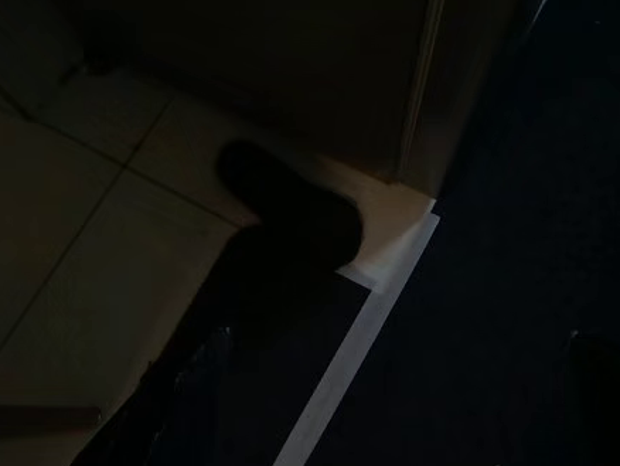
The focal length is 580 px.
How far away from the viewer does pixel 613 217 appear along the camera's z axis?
0.59 m

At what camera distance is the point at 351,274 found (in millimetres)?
598

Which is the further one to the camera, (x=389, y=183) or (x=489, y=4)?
(x=389, y=183)

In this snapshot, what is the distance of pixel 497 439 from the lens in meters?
0.53

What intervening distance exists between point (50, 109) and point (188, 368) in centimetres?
67.3

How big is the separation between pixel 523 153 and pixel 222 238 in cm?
33.7

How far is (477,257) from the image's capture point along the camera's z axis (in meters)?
0.59

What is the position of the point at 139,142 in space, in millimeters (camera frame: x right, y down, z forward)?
(-187, -100, 664)

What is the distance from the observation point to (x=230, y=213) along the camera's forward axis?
63.0 centimetres

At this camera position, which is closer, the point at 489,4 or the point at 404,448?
the point at 489,4

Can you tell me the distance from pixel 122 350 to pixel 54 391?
7.4 cm

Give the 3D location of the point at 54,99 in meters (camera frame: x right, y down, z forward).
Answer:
(-0.288, -0.150, 0.689)

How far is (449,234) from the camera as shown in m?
0.60

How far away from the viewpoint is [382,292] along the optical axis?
588 mm

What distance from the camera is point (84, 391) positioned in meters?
0.58

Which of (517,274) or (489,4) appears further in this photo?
(517,274)

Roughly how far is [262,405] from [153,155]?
0.979 feet

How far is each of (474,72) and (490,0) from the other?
0.07m

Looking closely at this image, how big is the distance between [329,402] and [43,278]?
0.32 meters

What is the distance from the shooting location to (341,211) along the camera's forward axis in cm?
61.5

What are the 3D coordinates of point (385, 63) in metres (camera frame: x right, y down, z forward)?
(0.053, -0.118, 0.404)
